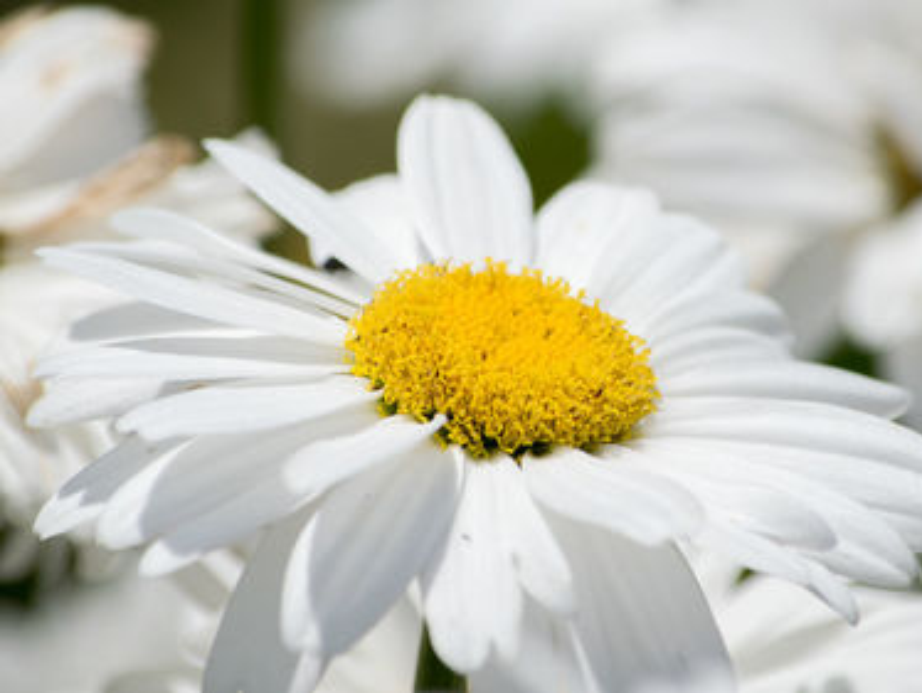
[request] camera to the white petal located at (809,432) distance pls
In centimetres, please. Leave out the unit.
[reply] 21.1
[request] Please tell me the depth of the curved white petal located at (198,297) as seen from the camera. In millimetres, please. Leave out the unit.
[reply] 202
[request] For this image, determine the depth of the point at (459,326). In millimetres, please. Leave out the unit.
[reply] 214
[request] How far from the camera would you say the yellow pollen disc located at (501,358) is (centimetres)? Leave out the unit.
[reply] 21.3
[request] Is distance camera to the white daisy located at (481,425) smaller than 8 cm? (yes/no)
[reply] no
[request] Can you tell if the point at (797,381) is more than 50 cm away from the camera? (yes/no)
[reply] no
